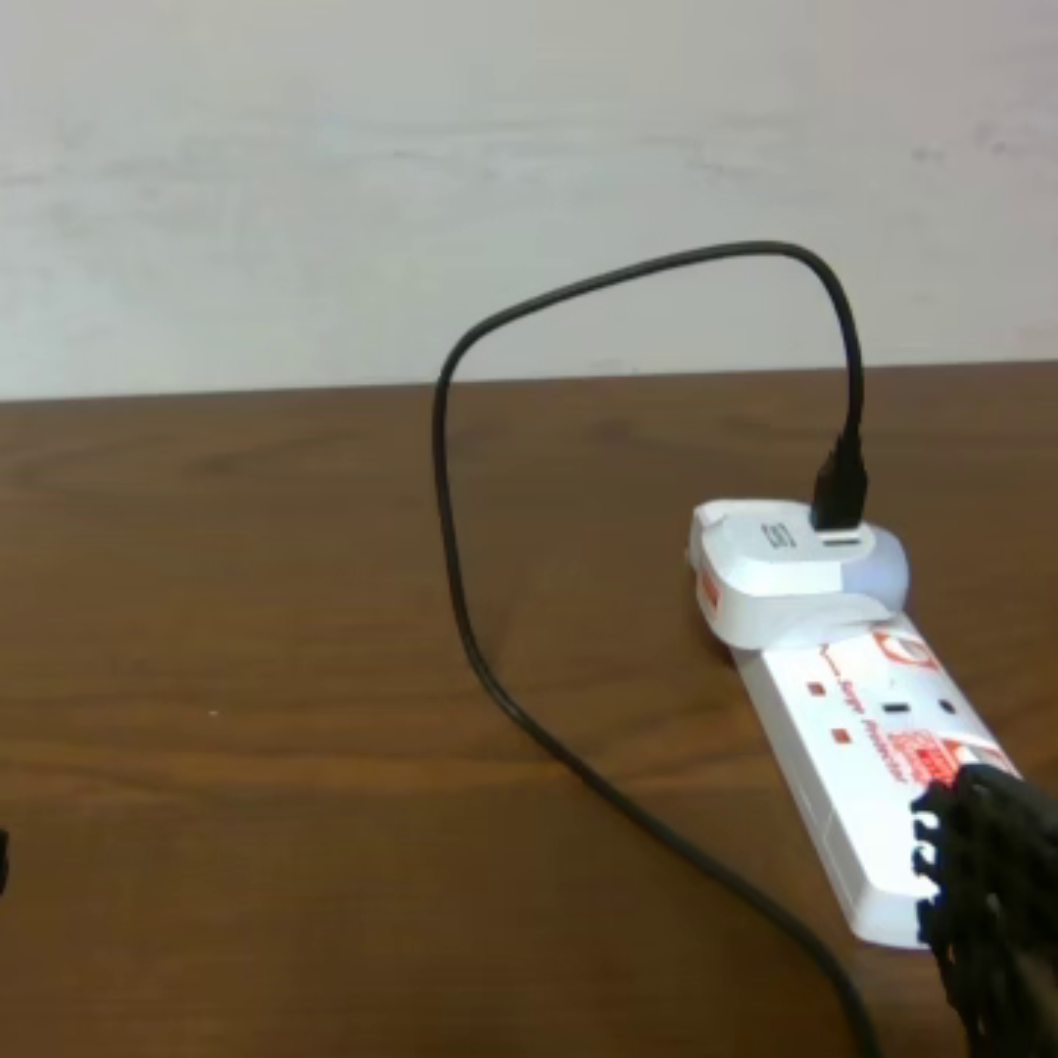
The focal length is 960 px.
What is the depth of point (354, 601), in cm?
41.3
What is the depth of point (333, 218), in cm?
56.2
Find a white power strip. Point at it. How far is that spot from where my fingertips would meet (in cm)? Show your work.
Where the fingertips would meet: pixel (430, 875), depth ≈ 9.5 cm
White power strip: pixel (868, 718), depth ≈ 29.7 cm
Ahead = object depth - fingertip depth = 29.7 - 9.5 = 20.2 cm
Right of the fingertips ≈ 13.7 cm
Down from the fingertips ≈ 2.6 cm
Straight-line distance = √(ahead² + right² + down²) = √(20.2² + 13.7² + 2.6²) = 24.5 cm
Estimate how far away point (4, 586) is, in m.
0.438
